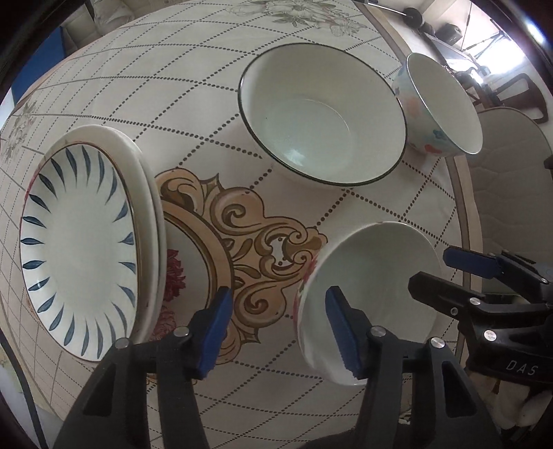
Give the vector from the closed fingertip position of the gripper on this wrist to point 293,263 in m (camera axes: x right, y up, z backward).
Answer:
(0.012, 0.013, -0.030)

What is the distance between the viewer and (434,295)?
0.091 m

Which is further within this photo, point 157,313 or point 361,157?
point 361,157

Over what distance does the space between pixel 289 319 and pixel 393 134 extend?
162 millimetres

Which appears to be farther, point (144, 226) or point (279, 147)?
point (279, 147)

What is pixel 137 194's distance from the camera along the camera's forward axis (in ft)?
0.346

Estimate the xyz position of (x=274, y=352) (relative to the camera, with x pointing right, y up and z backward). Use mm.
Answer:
(-3, -101, -159)

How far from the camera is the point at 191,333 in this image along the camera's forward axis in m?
0.072

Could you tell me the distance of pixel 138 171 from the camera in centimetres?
10.6

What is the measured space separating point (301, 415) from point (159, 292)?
0.631 ft

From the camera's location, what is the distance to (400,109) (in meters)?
0.111

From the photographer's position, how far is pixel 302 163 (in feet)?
0.530

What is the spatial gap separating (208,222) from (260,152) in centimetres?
6.6

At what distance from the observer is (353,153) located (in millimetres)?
166

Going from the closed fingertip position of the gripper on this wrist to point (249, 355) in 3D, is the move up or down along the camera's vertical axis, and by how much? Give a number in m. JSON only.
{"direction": "down", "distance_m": 0.068}

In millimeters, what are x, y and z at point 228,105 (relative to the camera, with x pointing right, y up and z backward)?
(-42, 111, -154)

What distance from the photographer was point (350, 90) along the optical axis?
0.136 m

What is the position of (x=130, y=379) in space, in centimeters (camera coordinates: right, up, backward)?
(-5.0, -4.9, -4.6)

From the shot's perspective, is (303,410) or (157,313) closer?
(157,313)

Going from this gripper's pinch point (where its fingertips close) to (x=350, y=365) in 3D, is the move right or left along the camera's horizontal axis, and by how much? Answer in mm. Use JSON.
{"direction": "right", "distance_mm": 29}

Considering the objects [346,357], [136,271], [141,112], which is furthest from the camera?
[141,112]

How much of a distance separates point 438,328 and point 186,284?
0.280 metres

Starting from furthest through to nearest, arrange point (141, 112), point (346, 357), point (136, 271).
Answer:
point (141, 112)
point (136, 271)
point (346, 357)

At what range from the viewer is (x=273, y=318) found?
159mm

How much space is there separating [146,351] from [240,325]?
3.93 inches

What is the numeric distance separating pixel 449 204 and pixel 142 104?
34.3cm

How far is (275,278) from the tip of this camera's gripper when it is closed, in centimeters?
2.9
